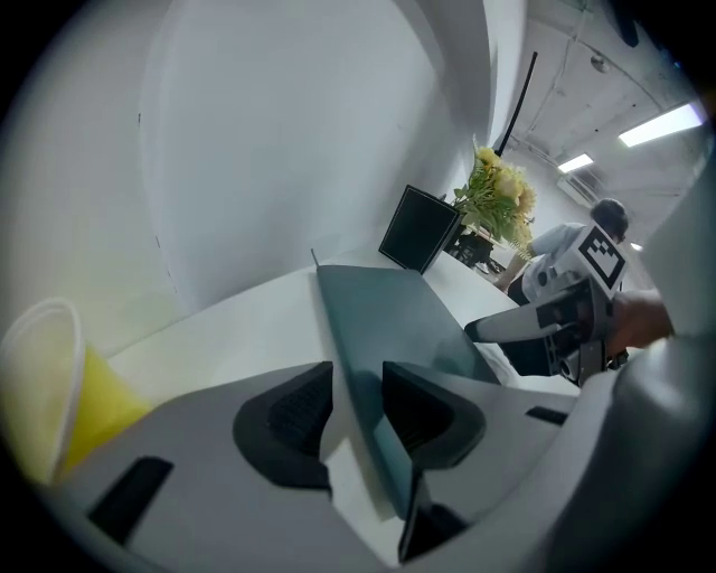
What is the depth separation between the surface at column 276, row 360 and the surface at column 327, row 319, the farther of the two (m)? A rough figure will do. Digits only.
Answer:
0.04
What is the depth separation between the surface at column 432, row 303 and the surface at column 290, row 228, the farther of the two (m)? A rough figure will do. Digits only.
Answer:
0.19
What is the depth separation between the surface at column 227, row 327 and the surface at column 309, row 262, the farther of the two (m)? A rough figure will do. Digits only.
Answer:
0.39
